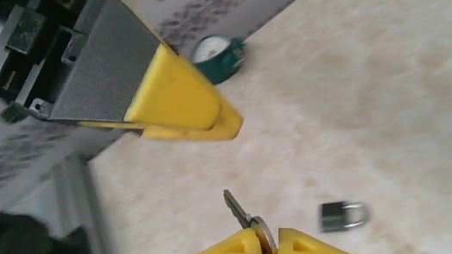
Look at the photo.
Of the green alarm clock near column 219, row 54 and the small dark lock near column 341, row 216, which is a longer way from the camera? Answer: green alarm clock
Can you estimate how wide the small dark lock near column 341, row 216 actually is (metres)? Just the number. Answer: 0.031
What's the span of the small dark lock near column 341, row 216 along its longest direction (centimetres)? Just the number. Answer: 5.3
